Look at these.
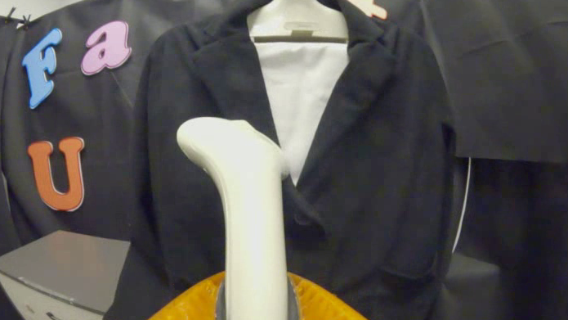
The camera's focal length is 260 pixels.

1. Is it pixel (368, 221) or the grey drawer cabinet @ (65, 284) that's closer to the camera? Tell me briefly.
Pixel (368, 221), I think.
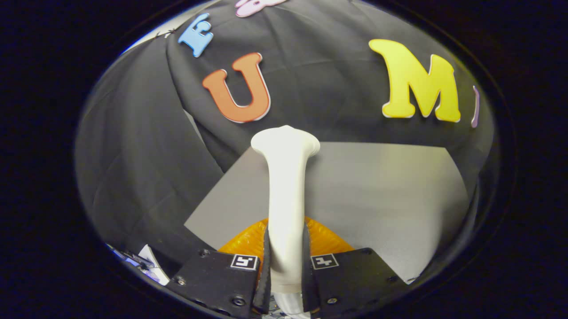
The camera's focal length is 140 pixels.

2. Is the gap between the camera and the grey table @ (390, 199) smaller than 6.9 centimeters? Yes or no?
No.
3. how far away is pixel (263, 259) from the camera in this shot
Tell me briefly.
Around 6.7 centimeters.
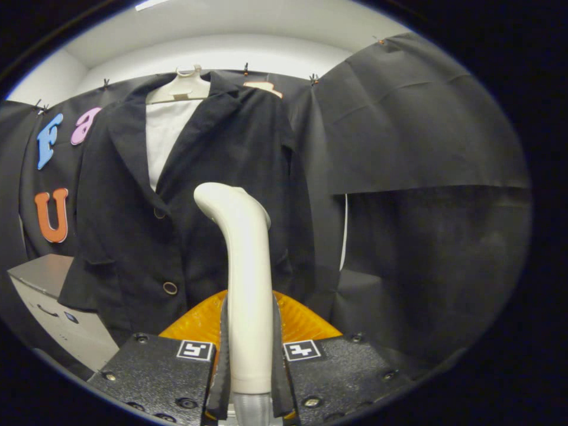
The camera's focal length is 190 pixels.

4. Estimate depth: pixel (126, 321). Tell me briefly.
Around 16.8 centimeters.
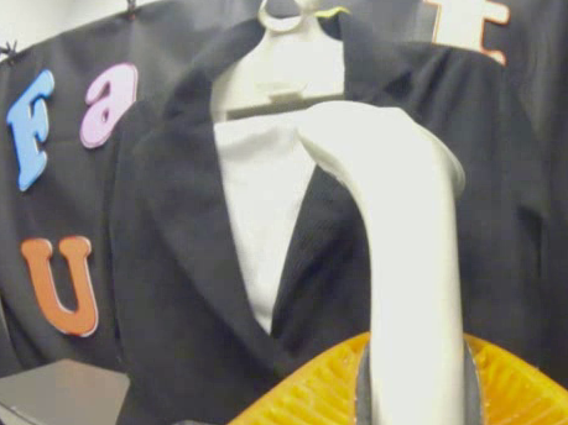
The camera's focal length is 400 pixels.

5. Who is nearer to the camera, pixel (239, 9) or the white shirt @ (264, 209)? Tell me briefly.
The white shirt @ (264, 209).
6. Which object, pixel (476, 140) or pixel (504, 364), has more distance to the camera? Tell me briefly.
That would be pixel (476, 140).
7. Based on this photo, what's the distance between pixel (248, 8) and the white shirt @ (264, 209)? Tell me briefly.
Looks like 75.1 centimeters.
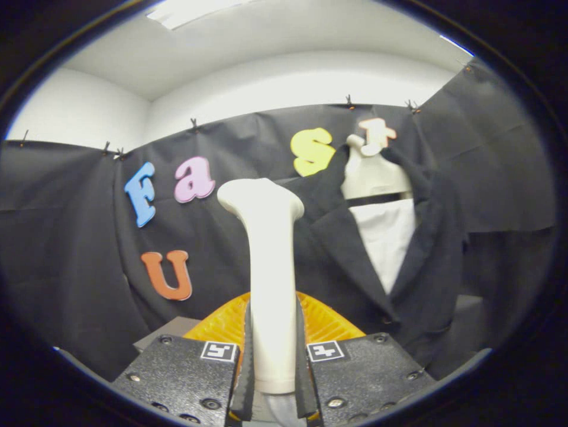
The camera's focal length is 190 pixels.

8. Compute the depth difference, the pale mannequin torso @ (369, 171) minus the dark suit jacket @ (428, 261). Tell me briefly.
It's 7.2 centimeters deeper.
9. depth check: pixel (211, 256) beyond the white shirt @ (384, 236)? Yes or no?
Yes.
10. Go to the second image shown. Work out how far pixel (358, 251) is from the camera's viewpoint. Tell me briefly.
The depth is 6.4 centimeters.
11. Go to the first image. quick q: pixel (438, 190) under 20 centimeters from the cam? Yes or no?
No.
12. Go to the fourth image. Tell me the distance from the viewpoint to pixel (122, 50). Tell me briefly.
About 89.9 centimeters from the camera.
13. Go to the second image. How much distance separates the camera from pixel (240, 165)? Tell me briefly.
29.0 centimeters or so.
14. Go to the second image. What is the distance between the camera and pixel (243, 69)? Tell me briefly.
Estimated at 35.5 centimeters.
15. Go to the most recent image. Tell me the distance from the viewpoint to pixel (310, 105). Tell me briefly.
Approximately 76.0 centimeters.
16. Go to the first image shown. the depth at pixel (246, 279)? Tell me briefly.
Depth: 9.8 centimeters.
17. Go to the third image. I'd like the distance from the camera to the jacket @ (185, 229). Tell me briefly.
Approximately 22.3 centimeters.
